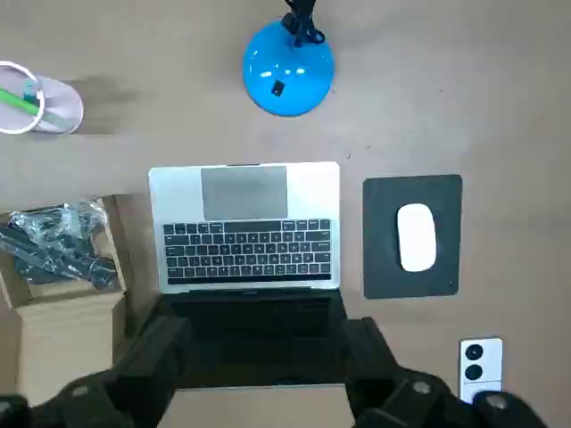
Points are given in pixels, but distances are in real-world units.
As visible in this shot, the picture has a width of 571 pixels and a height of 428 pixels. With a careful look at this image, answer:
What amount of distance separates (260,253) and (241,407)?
0.977 ft

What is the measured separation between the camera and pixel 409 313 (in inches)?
23.55

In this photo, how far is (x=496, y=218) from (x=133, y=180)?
60.1cm

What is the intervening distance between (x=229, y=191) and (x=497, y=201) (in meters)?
0.439

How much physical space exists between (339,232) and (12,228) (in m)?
0.517

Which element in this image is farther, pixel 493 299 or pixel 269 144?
pixel 493 299

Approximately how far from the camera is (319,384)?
38.8cm

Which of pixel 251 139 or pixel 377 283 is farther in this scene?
pixel 377 283

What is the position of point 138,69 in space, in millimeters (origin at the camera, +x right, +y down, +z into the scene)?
(-230, -229, 528)

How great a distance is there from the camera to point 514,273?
0.586 metres

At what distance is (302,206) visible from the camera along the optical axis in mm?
560

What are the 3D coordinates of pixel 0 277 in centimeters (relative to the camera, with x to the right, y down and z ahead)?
(-45.1, 9.4, 53.6)

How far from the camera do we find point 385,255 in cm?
58.0

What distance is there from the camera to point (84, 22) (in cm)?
51.6

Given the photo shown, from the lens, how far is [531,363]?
2.016 feet

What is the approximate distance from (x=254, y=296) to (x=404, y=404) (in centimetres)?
50.1

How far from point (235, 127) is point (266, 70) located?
0.317 feet

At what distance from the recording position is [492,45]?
52.4 centimetres

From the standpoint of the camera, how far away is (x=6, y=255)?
54.4 cm

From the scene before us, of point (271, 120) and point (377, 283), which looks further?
point (377, 283)

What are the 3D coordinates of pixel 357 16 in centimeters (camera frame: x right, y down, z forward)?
(10.4, -30.4, 51.7)
